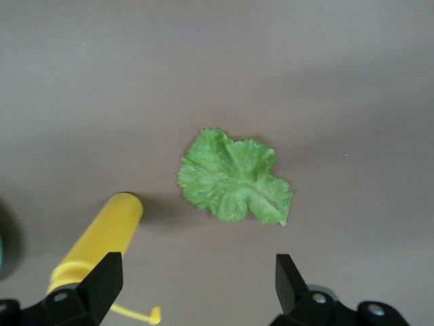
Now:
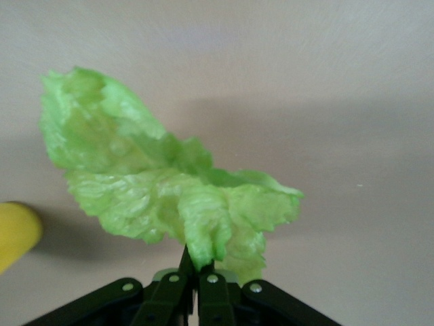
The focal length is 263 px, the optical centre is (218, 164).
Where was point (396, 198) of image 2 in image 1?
[373, 160]
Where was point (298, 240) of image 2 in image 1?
[311, 195]
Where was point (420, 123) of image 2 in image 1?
[383, 109]
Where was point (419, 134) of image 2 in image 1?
[384, 116]
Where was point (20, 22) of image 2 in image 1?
[124, 80]
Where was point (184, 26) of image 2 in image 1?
[226, 69]
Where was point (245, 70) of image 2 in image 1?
[266, 91]
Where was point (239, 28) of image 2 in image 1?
[260, 66]
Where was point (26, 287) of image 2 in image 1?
[133, 249]
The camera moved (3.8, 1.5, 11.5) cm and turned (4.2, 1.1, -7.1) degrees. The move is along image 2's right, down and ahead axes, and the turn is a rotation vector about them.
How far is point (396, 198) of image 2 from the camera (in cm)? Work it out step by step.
Match in image 1: (373, 160)
Lens distortion: small
With the camera's turn undone = (373, 160) rotated by (-4.2, -1.1, 7.1) degrees = (365, 198)
Shift in x = 365 − 396 = -31 px
Pixels from centre = 365 − 218 = 147 px
Depth = (focal length × move right − pixels from centre × move ahead) ÷ shift = (263 × 3.8 − 147 × 11.5) ÷ (-31) = (999.4 − 1690.5) ÷ (-31) = -691.1 ÷ (-31) = 22.3 cm
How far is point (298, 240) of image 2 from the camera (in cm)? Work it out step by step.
Match in image 1: (311, 195)
Lens distortion: small
With the camera's turn undone = (311, 195) rotated by (-4.2, -1.1, 7.1) degrees = (301, 226)
Shift in y = 226 − 240 = -14 px
Pixels from centre = 226 − 164 = 62 px
Depth = (focal length × move down − pixels from centre × move ahead) ÷ shift = (263 × 1.5 − 62 × 11.5) ÷ (-14) = (394.5 − 713) ÷ (-14) = -318.5 ÷ (-14) = 22.8 cm
